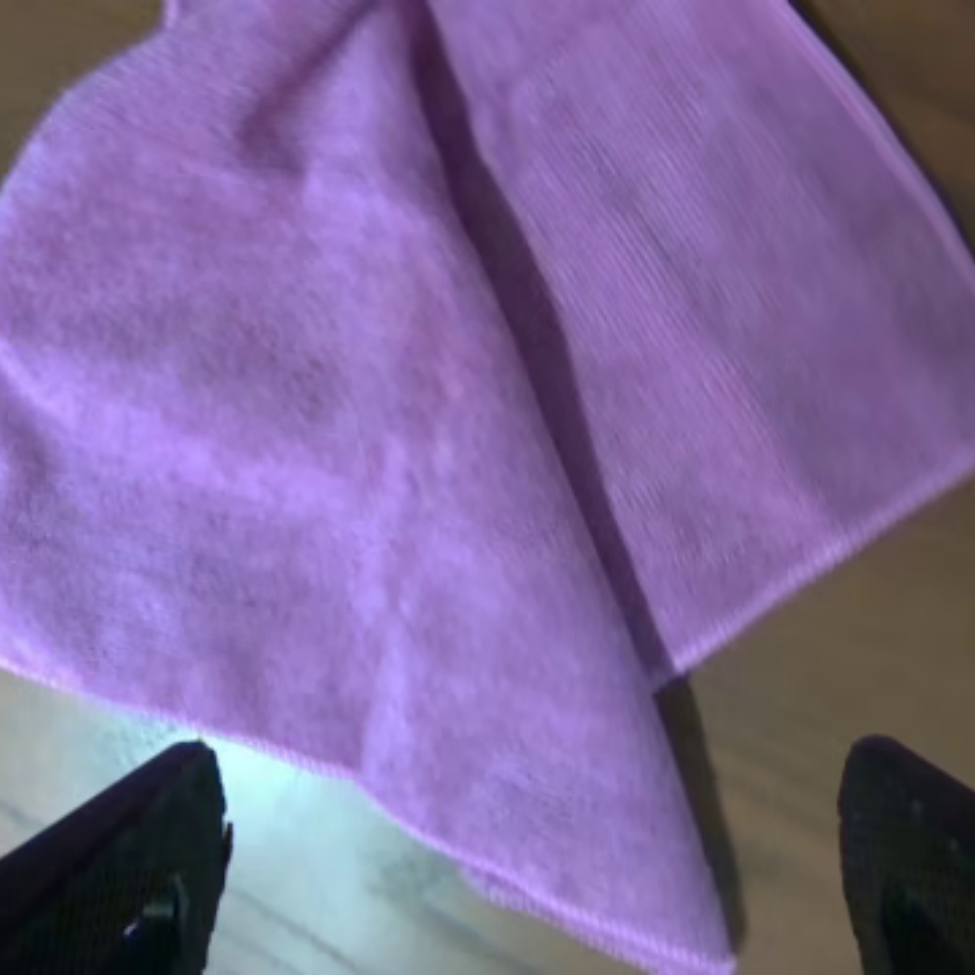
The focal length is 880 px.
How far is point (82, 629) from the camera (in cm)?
25.0
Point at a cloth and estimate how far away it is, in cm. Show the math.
Pixel: (478, 334)
Opposite edges: (21, 163), (851, 549)
Size in the image = sqrt((851 - 21)^2 + (549 - 163)^2) = 915 px
Physical size ≈ 23.2 cm
Depth = focal length * physical size / size in the image = 880 * 23.2 / 915 = 22.3 cm
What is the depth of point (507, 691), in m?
0.228
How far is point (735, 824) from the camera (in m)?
0.245
